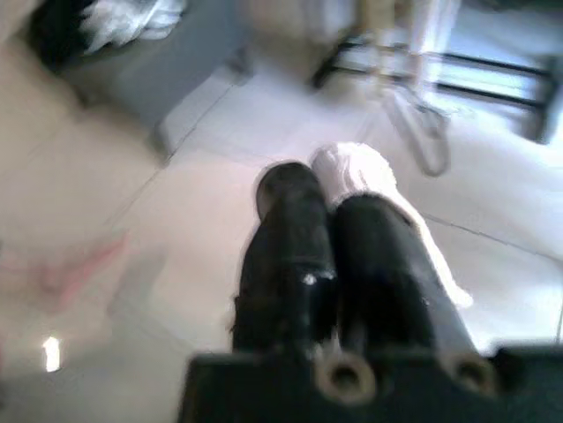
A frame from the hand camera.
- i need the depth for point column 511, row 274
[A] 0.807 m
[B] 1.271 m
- A
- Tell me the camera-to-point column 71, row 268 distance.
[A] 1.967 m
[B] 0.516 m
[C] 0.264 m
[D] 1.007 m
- D
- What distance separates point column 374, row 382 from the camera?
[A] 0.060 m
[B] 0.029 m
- A
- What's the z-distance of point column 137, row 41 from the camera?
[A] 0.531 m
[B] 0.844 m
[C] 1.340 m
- B
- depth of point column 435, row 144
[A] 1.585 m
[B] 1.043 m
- B
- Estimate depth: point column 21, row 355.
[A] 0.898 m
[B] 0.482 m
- A
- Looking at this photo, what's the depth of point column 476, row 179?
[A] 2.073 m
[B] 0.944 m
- B
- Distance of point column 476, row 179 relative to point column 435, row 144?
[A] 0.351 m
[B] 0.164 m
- B
